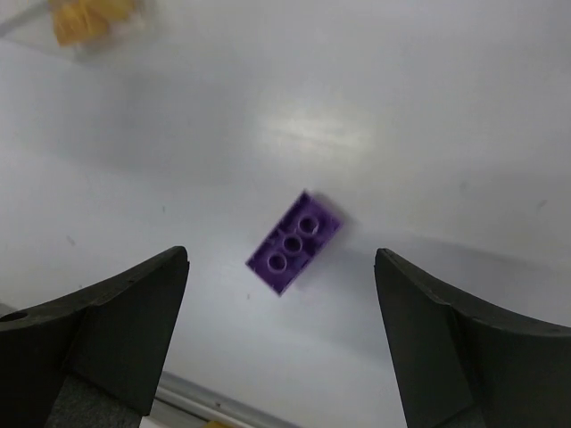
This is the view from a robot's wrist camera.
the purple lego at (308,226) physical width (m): 0.03
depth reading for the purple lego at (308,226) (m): 0.22
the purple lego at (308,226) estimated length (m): 0.06
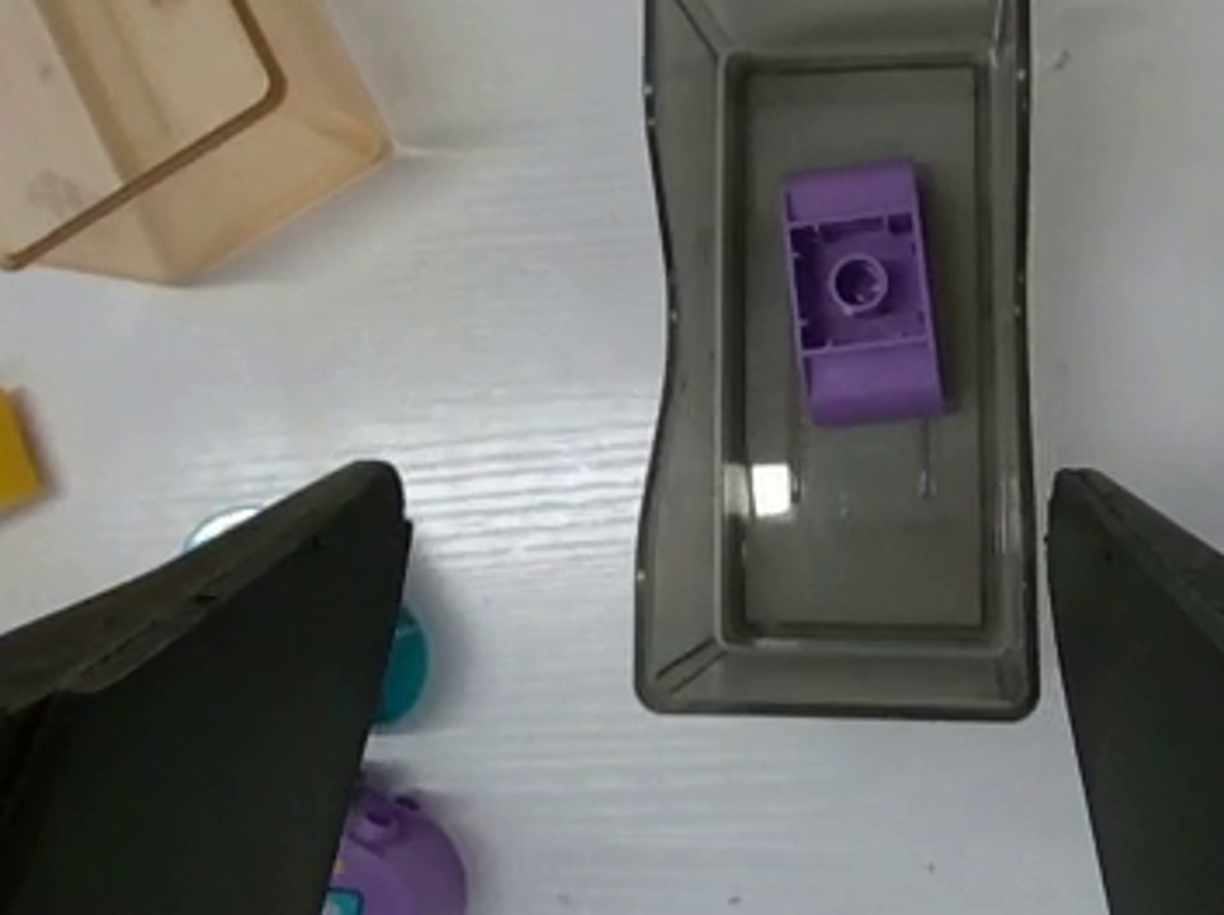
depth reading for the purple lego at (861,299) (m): 0.32
